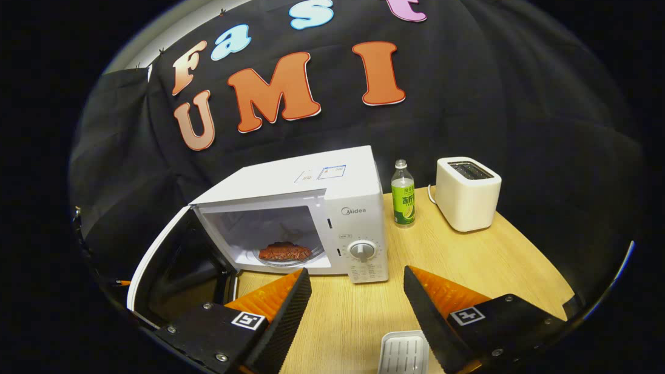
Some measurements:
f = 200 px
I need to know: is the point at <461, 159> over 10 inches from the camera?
yes

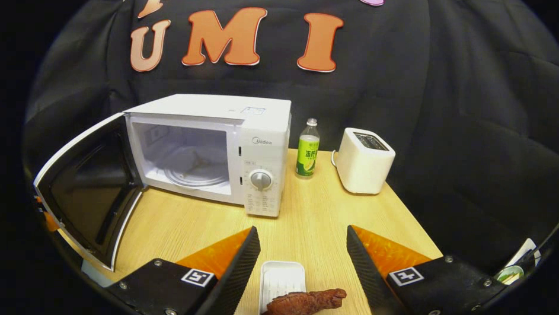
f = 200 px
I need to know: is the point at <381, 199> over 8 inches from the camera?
yes

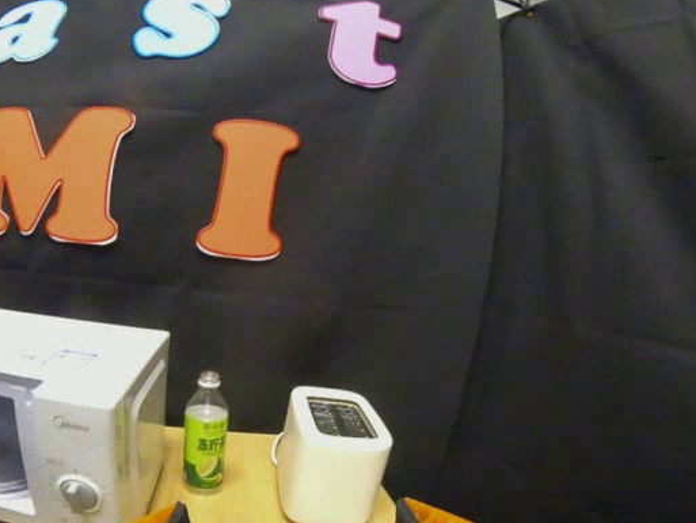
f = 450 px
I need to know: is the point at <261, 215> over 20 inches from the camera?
yes

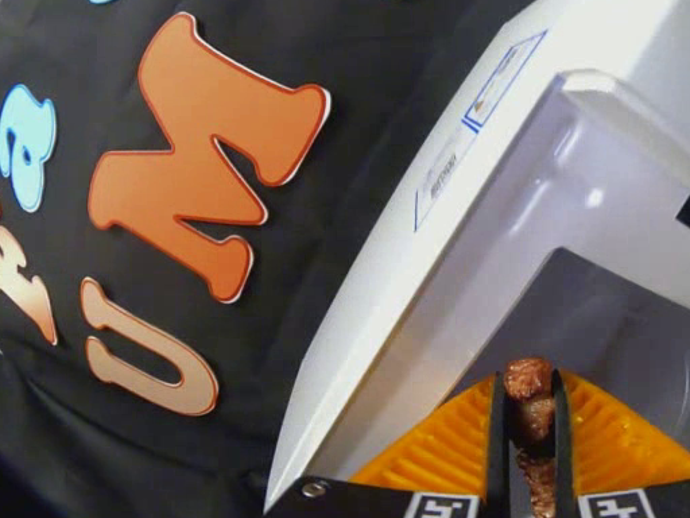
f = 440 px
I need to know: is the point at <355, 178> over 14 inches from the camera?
yes

